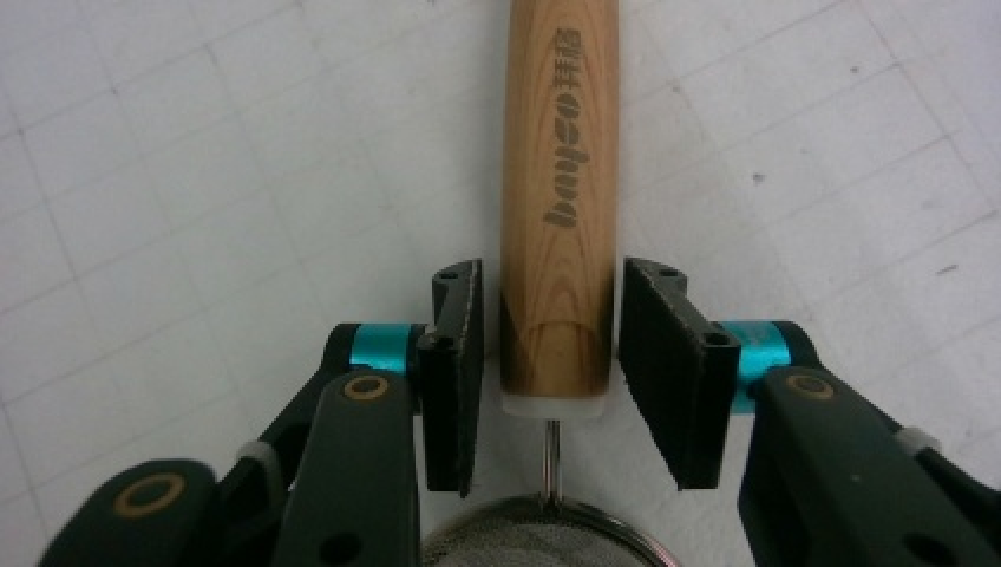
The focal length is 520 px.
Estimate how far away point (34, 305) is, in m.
0.116
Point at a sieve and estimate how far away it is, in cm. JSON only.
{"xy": [539, 530], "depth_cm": 10.5}
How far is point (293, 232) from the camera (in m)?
0.117
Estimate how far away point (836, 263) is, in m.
0.113
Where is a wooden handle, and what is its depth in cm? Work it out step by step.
Pixel: (560, 112)
Opposite edges: (503, 197), (614, 200)
Size in pixels = sqrt((614 - 503)**2 + (200 - 197)**2) = 111 px
Real size ~ 2.1 cm
Depth = focal length * real size / size in pixels = 520 * 2.1 / 111 = 9.8 cm
